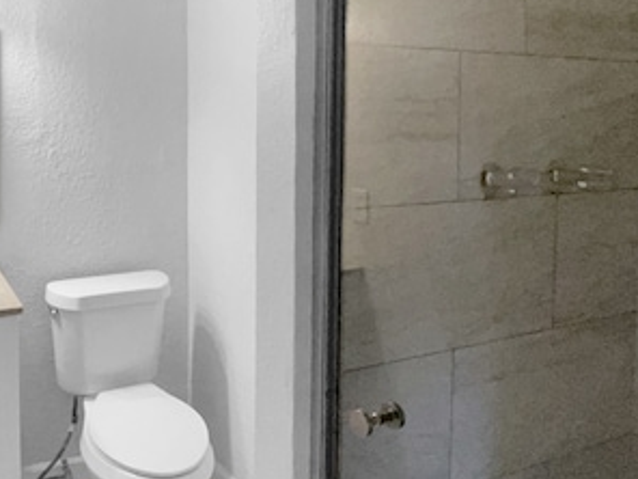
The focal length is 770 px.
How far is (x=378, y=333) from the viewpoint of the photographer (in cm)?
139

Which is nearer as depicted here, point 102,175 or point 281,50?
point 281,50

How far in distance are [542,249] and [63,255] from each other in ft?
5.90

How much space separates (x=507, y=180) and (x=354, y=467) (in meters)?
0.61

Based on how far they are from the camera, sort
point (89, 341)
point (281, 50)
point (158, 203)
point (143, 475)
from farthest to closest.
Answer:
point (158, 203), point (89, 341), point (143, 475), point (281, 50)

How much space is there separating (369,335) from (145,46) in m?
1.85

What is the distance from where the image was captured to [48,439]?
109 inches

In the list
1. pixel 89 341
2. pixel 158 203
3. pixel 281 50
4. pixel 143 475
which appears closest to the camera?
pixel 281 50

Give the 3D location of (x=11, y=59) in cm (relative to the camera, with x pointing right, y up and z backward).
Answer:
(-105, 62, -259)

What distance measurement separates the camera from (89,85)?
273 centimetres

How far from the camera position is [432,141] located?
144 centimetres

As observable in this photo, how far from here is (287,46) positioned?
1.31 m

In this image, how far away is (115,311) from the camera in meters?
2.52

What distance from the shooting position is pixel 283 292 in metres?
1.36

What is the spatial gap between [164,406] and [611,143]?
1.51 meters

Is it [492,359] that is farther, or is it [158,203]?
[158,203]

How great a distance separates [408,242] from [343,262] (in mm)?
150

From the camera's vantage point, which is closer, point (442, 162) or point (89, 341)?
point (442, 162)

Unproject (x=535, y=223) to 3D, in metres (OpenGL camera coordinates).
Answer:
(0.41, 0.03, -1.54)

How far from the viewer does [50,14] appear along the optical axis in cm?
263

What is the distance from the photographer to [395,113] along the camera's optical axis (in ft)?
4.56

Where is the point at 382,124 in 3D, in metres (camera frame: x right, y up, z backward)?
(0.11, 0.20, -1.38)

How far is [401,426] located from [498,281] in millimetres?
342
